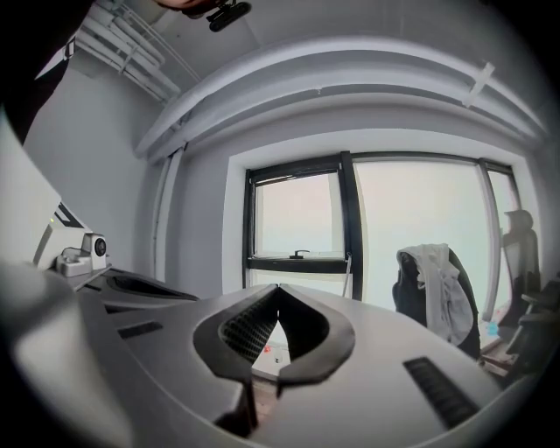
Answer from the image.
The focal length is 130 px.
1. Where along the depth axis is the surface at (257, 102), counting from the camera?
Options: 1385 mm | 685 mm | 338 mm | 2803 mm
685 mm
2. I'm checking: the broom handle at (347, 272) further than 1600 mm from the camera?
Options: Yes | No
No
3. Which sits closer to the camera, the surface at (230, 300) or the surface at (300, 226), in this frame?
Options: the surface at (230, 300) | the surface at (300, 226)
the surface at (230, 300)
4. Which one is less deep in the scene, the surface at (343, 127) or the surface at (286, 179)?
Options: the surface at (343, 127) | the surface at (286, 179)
the surface at (343, 127)
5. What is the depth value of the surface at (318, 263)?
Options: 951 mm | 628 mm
951 mm
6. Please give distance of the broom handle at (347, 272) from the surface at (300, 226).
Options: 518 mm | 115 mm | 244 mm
518 mm
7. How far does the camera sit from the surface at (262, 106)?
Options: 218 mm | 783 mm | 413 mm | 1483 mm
783 mm
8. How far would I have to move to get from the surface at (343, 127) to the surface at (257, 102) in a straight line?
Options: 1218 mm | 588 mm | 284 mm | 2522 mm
588 mm
